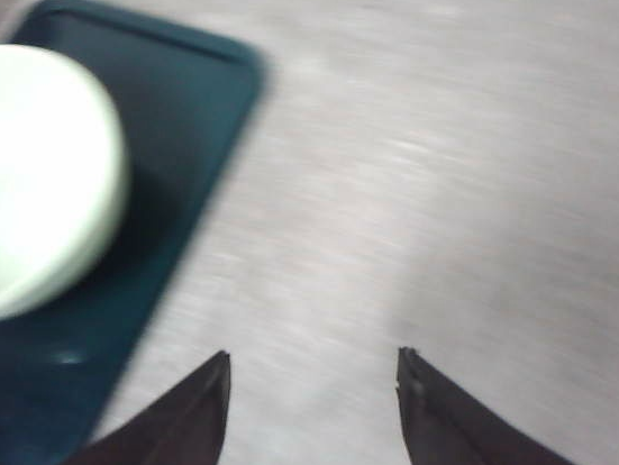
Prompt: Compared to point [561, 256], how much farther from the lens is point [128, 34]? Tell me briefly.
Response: 2.2 inches more distance.

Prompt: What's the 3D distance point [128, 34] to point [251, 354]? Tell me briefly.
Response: Looks like 8.2 inches.

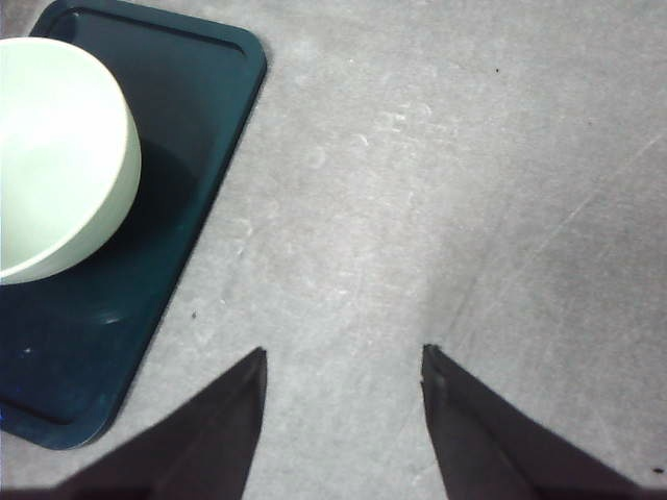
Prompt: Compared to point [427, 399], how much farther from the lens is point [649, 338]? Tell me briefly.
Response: 5.2 inches more distance.

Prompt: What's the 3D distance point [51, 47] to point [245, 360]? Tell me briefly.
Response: Looks like 9.0 inches.

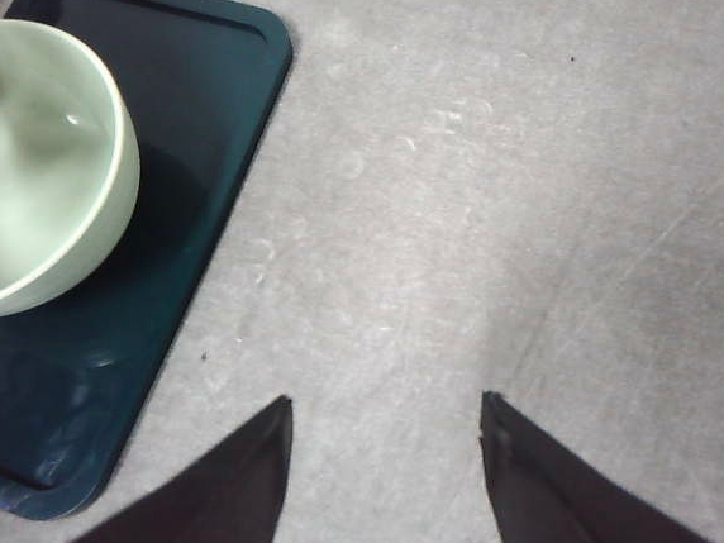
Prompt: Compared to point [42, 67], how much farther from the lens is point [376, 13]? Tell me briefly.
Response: 1.9 inches more distance.

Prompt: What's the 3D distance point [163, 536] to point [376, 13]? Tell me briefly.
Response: Looks like 11.8 inches.

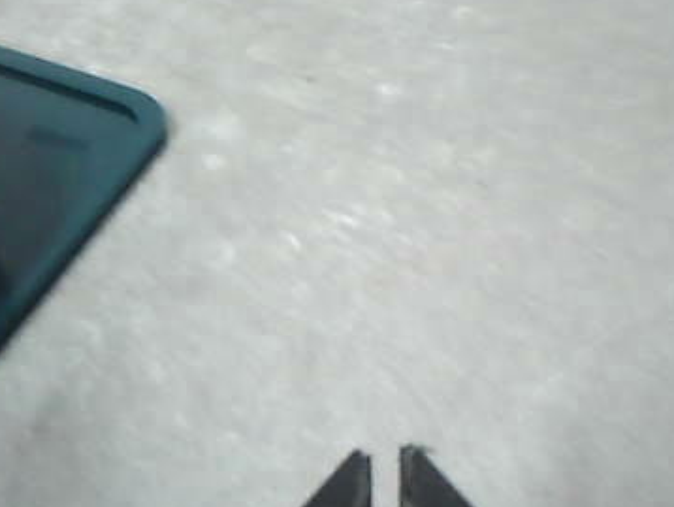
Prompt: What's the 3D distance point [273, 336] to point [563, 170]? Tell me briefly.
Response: Looks like 6.7 inches.

